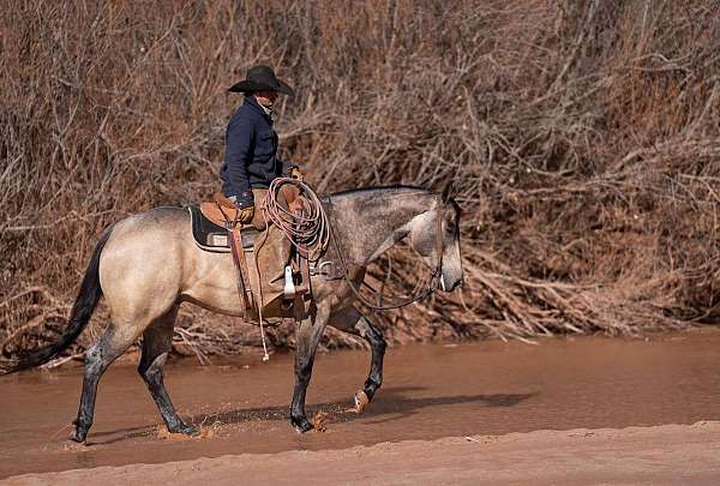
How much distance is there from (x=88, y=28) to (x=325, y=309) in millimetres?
9309

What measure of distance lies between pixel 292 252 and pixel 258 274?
304 mm

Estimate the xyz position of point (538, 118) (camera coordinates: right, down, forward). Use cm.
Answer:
(207, -145, 2777)

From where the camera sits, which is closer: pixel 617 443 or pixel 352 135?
pixel 617 443

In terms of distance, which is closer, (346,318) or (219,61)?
(346,318)

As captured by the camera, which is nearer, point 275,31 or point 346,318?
point 346,318

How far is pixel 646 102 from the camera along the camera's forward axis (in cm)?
2886

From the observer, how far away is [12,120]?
80.5ft

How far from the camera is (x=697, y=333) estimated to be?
90.8ft

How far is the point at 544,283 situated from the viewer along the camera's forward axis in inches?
1067

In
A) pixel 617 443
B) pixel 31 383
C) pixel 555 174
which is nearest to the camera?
pixel 617 443

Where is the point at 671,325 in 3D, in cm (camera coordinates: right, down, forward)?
(363, 96, 2784)

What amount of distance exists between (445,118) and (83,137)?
4376 millimetres

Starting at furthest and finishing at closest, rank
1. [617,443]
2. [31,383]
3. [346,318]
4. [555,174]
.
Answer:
[555,174]
[31,383]
[346,318]
[617,443]

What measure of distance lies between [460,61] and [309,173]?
242 cm

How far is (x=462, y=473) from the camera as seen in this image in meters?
13.9

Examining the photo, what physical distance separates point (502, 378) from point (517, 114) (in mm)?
5734

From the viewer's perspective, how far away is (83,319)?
1775 centimetres

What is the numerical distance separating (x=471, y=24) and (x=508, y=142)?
6.53 feet

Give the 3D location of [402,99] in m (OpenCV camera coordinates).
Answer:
(0.48, -1.62, 26.83)

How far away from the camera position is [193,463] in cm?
1482

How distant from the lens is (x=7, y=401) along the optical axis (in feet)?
70.0

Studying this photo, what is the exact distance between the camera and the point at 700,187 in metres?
27.8
